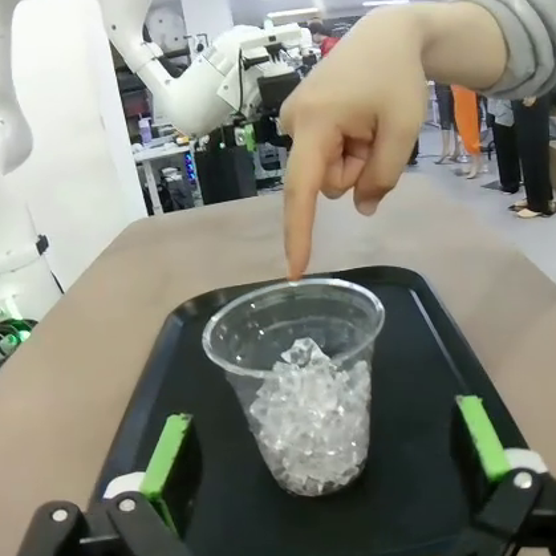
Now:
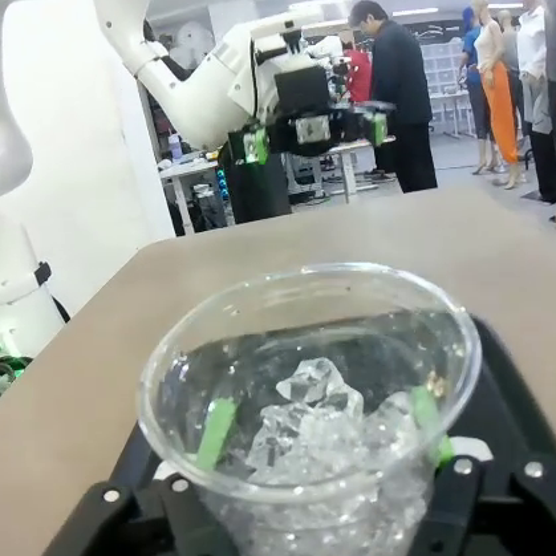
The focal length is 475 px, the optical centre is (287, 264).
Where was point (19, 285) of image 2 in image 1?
[21, 255]
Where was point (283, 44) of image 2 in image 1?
[266, 54]
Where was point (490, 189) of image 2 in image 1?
[452, 178]
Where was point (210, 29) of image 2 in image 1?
[181, 15]
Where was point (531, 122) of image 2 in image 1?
[494, 115]
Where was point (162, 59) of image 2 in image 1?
[158, 58]
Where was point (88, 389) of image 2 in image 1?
[100, 334]
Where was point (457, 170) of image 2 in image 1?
[420, 159]
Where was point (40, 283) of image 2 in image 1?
[40, 253]
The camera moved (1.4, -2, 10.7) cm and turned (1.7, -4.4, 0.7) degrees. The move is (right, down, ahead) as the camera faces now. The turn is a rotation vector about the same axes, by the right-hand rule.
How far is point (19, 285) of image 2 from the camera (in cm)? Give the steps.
Match in image 1: (21, 255)
Lens distortion: too large to triangulate
Depth by eye ≈ 64.4 cm
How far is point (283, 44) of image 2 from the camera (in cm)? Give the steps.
Match in image 1: (266, 54)
Lens distortion: too large to triangulate
Depth by eye ≈ 44.7 cm
